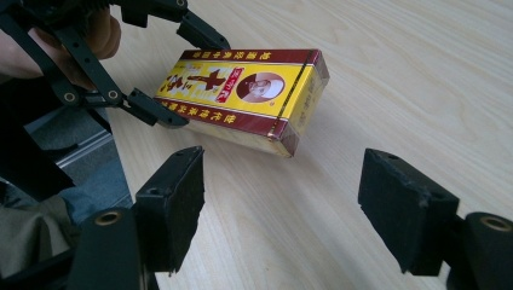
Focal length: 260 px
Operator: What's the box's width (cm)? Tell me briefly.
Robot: 6.1 centimetres
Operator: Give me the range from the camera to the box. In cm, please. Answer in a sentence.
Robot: The depth is 15.8 centimetres.
